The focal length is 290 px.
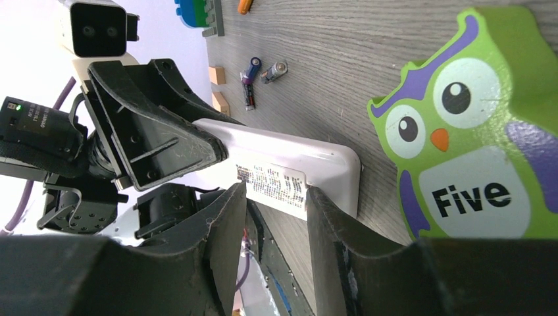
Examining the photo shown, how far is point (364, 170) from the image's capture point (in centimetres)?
14.6

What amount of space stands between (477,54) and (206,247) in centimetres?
7.9

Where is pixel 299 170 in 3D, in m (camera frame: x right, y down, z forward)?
(0.010, 0.006, 0.153)

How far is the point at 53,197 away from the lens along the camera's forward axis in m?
0.310

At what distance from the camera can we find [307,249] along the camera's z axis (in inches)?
9.58

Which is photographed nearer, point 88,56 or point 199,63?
point 88,56

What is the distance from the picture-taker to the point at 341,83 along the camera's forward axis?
15.1 centimetres

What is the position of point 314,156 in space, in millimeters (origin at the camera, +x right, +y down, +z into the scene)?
(17, -1, 145)

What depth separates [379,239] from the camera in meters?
0.078

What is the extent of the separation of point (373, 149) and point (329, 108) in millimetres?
43

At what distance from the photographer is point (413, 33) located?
10.2 cm

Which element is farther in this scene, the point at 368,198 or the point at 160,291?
the point at 368,198

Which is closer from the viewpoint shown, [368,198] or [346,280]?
[346,280]

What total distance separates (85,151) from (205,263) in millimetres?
271

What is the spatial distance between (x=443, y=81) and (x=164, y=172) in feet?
0.629

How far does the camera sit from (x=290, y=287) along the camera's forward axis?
31.3 cm

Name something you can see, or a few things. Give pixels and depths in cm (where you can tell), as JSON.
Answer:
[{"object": "grey brick plate", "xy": [212, 20], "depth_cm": 41.0}, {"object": "purple battery", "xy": [250, 81], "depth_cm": 30.0}, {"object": "green owl block", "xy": [460, 138], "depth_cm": 7.3}, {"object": "orange battery", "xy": [245, 7]}]

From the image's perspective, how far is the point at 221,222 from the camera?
9.1cm
